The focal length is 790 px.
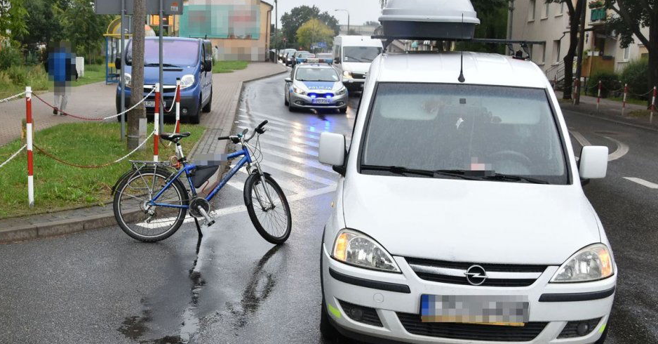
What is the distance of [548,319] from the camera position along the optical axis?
13.4 ft

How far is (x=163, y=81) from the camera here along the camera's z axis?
18857 mm

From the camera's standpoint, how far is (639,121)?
1002 inches

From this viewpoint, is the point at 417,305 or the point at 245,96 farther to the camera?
the point at 245,96

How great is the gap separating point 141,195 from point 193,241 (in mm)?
665

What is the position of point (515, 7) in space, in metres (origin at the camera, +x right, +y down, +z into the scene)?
(14.05, -12.36, 59.46)

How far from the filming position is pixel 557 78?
47.8m

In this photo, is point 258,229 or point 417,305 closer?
point 417,305

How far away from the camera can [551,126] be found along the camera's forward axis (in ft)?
17.5

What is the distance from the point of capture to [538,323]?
4.11m

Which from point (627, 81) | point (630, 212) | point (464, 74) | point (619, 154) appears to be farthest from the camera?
point (627, 81)

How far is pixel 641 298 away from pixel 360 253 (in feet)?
9.43

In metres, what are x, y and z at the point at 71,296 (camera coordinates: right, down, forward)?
(-1.89, 0.91, 5.79)

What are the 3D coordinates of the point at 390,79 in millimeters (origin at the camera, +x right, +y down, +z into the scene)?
(431, -648, 5562)

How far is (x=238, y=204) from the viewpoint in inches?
376

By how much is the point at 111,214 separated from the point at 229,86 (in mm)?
28993

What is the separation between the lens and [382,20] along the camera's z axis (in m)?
7.21

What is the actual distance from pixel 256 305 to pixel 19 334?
1590 mm

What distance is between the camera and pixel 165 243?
755 centimetres

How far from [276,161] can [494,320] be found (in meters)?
9.91

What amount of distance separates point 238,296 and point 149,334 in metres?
0.99

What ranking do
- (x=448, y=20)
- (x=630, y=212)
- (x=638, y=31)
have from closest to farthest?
(x=448, y=20) → (x=630, y=212) → (x=638, y=31)

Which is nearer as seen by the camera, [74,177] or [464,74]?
[464,74]
